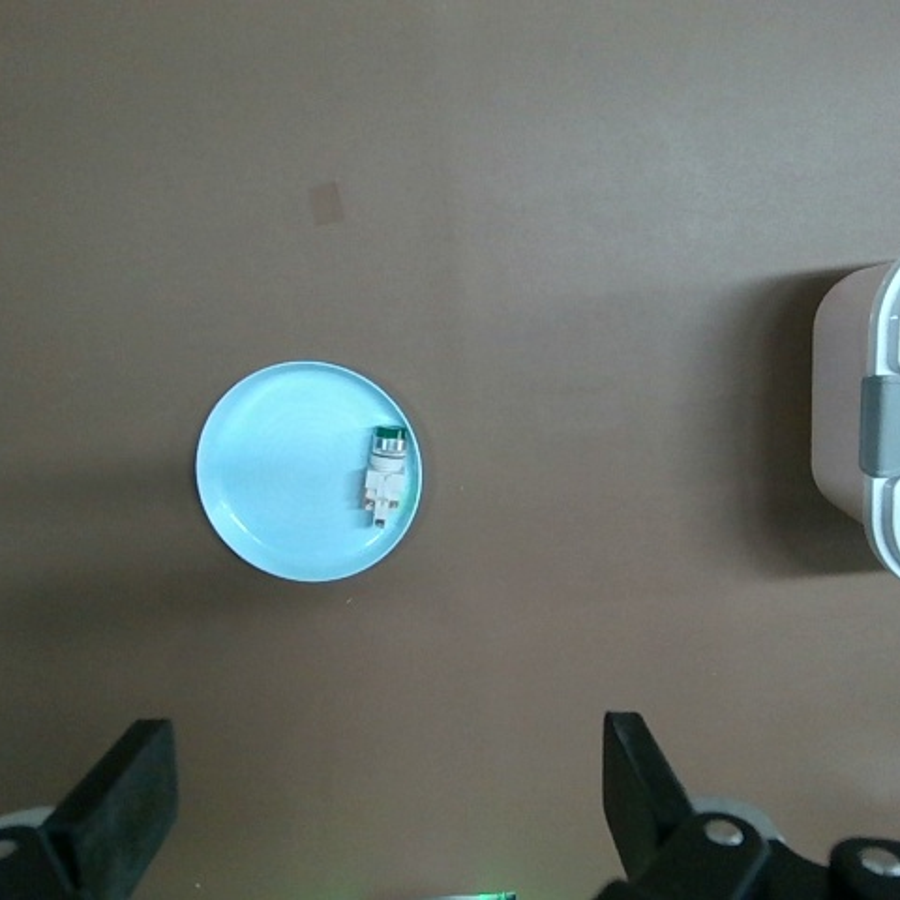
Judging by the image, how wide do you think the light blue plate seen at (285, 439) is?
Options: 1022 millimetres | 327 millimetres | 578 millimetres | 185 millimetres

185 millimetres

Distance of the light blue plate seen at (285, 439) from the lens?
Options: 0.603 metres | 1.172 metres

0.603 metres

